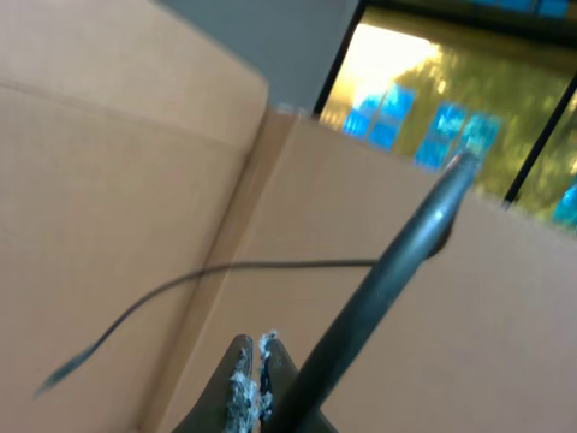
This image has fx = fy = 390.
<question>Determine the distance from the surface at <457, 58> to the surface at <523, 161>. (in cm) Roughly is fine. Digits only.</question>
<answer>60</answer>
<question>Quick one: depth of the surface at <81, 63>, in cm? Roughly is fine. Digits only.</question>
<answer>40</answer>
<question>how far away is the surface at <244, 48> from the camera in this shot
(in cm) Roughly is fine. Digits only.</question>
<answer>152</answer>
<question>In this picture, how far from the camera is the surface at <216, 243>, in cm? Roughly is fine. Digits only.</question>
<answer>76</answer>
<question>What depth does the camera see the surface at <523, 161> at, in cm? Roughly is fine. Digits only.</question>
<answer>189</answer>
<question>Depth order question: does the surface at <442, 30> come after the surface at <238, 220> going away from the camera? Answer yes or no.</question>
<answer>Yes</answer>
